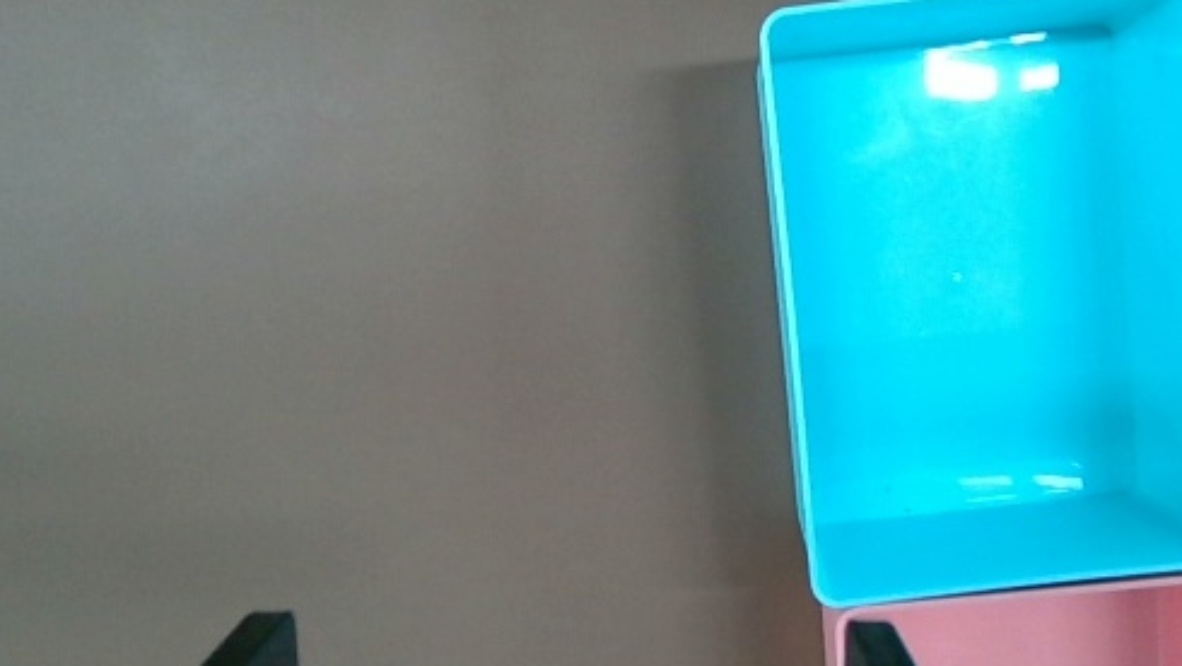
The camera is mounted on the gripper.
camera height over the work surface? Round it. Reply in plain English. The camera is 23 in above the work surface.
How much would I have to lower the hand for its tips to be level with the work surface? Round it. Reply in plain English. The tool tip's height over the work surface is 17 in.
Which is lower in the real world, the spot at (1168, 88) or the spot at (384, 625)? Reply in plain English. The one that's lower is the spot at (384, 625).
